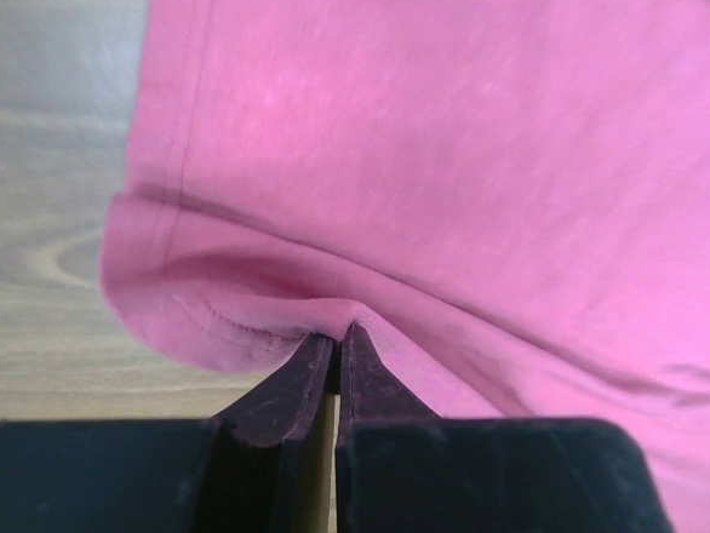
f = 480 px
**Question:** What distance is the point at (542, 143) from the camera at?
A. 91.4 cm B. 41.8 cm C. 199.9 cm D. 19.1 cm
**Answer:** D

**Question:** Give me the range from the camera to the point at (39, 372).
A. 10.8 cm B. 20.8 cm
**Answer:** B

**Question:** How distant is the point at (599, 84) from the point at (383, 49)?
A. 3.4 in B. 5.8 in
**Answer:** A

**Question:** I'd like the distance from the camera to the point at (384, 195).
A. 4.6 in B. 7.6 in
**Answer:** B

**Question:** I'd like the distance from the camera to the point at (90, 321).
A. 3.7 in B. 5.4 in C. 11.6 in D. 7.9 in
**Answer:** D

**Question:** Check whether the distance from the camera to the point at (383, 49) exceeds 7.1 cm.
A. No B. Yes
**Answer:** B

